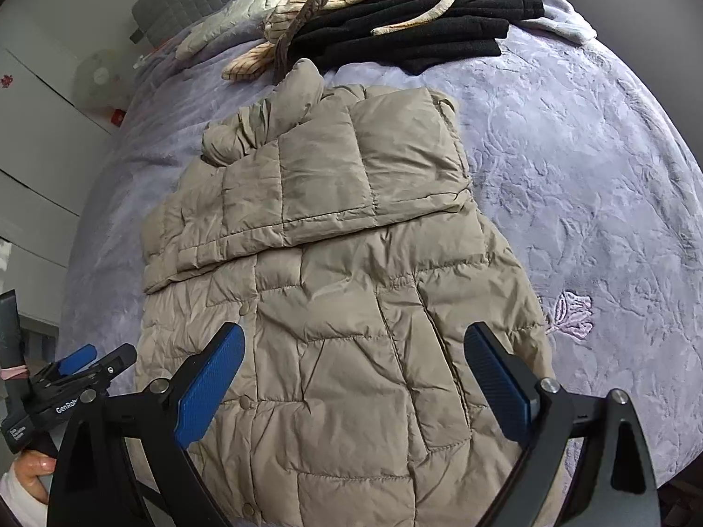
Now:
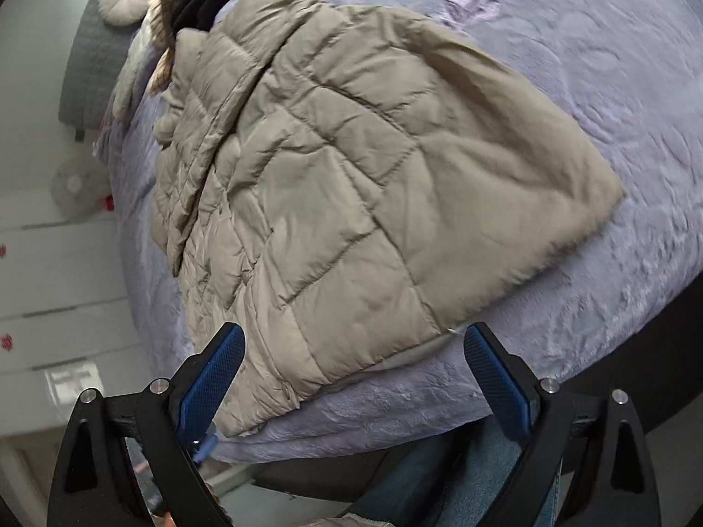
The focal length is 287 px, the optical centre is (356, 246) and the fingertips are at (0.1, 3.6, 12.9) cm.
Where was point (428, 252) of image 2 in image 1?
[436, 510]
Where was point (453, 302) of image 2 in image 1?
out of view
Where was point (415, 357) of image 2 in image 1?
out of view
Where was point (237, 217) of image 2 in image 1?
[263, 345]
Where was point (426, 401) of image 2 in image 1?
out of view
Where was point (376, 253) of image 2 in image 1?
[401, 494]
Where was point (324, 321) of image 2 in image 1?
[333, 510]
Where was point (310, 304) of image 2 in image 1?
[323, 490]
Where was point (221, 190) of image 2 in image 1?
[254, 294]
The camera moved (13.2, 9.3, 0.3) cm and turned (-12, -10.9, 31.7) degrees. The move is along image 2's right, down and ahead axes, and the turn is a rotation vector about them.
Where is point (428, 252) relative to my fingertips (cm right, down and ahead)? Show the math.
Match in image 1: (436, 510)
Lens distortion: too large to triangulate
Depth ≈ 13.9 cm
Right of the camera = (x − centre x) × depth ÷ focal length = (428 − 356) × 13.9 ÷ 287 = 3.5 cm
Down from the camera = (y − centre y) × depth ÷ focal length = (252 − 246) × 13.9 ÷ 287 = 0.3 cm
From the fingertips = (right, down, depth) − fingertips = (3.5, 0.3, 13.9) − (0.1, 3.6, 12.9) = (3.4, -3.3, 1.0) cm
If I closed now, would that point be between the fingertips? no
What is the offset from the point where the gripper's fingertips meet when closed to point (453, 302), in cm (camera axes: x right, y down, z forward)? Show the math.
Match in image 1: out of view, so can't triangulate
Depth ≈ 12.8 cm
Right of the camera ≈ 4.6 cm
Down from the camera ≈ 2.6 cm
From the fingertips = (right, down, depth) − fingertips = (4.6, 2.6, 12.8) − (0.1, 3.6, 12.9) = (4.5, -1.0, -0.1) cm
If I closed now, would that point be between the fingertips? maybe
